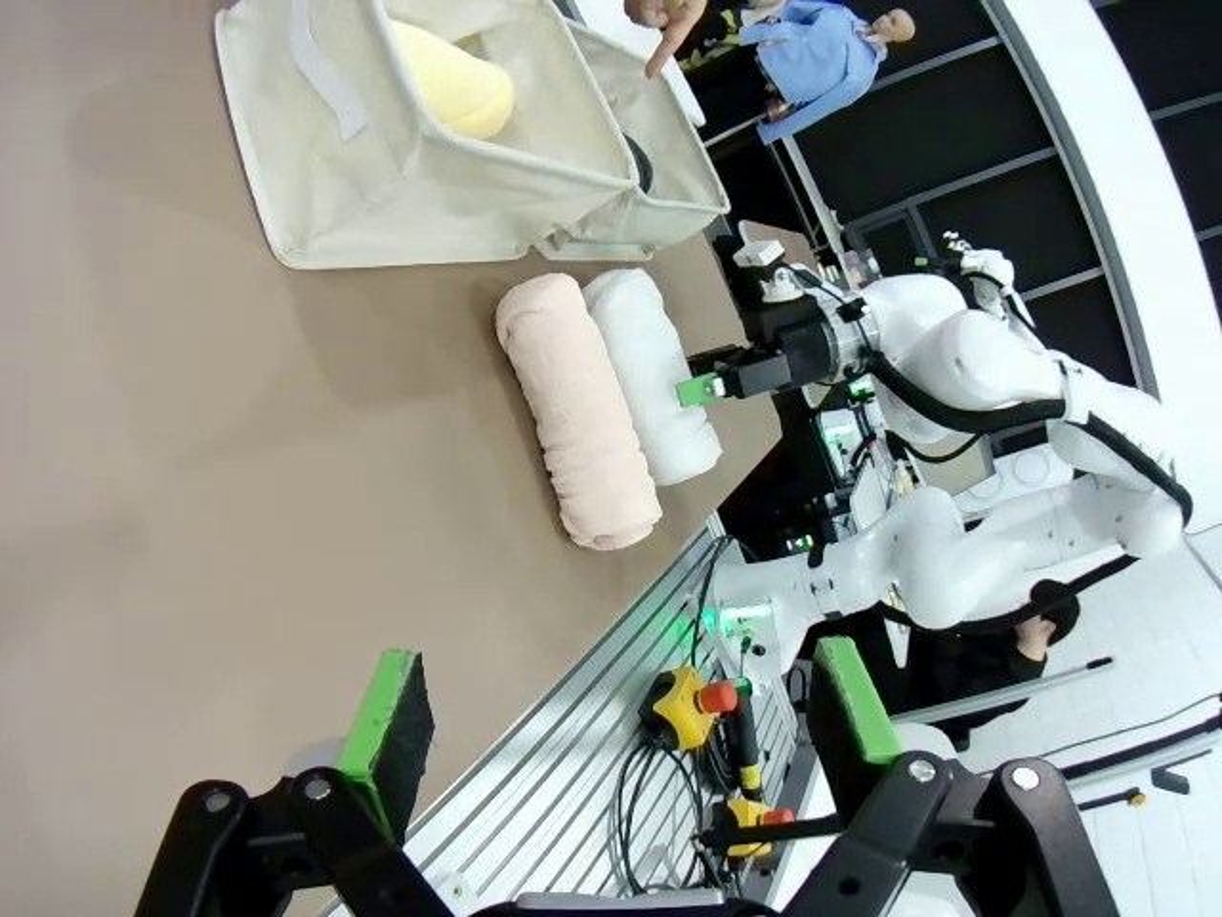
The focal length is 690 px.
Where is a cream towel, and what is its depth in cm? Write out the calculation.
Location: (554, 344)
Endpoints: (531, 282), (623, 547)
Size in pixels = √((623 - 531)² + (547 - 282)²) = 281 px
Real size ≈ 21.3 cm
Depth = focal length × real size / size in pixels = 690 × 21.3 / 281 = 52.3 cm
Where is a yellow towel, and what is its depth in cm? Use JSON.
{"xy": [468, 90], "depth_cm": 47.8}
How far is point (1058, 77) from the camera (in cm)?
307.3
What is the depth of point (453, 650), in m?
0.404
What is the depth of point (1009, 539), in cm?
79.6
